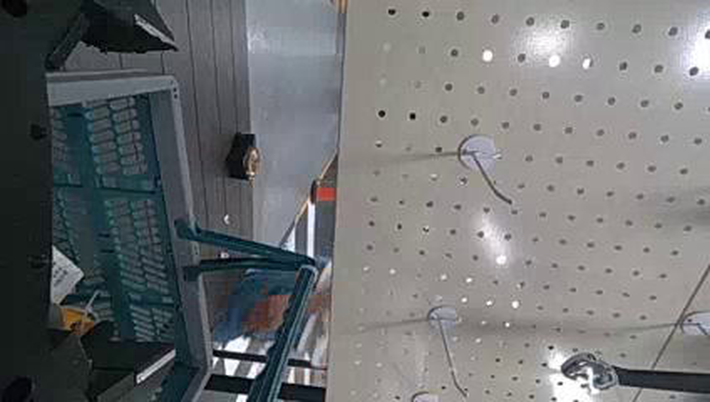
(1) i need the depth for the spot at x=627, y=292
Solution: 39.9 cm
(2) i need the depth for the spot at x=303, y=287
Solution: 28.6 cm
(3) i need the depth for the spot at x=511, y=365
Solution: 45.5 cm
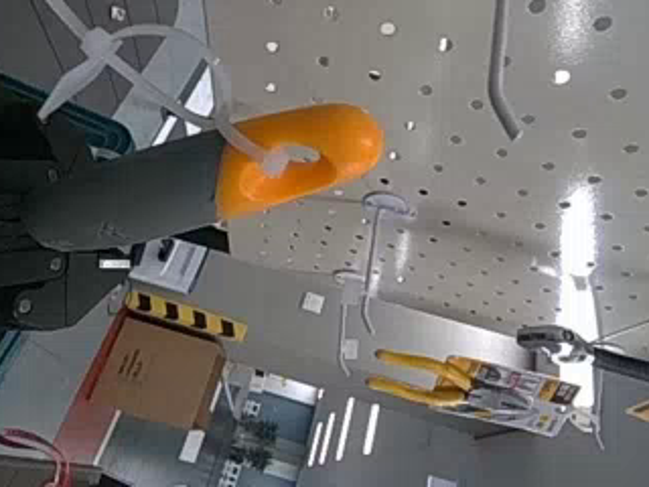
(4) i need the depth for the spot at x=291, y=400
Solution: 381.3 cm
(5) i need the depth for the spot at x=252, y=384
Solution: 383.6 cm
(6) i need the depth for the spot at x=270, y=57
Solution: 24.9 cm
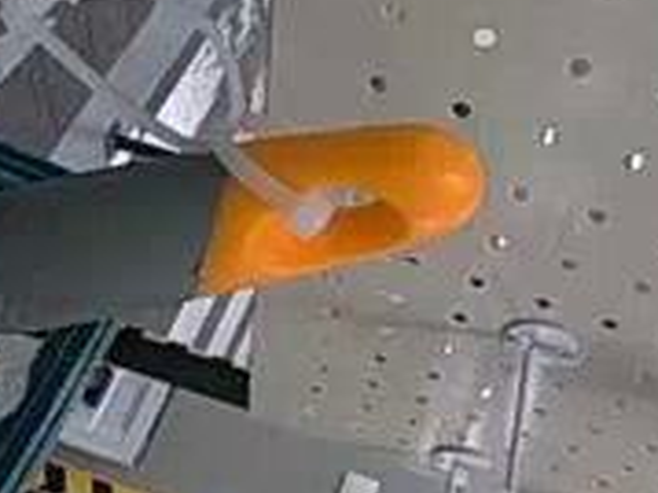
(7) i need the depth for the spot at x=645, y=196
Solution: 27.6 cm
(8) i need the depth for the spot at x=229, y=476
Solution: 280.7 cm
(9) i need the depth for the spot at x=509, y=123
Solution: 27.0 cm
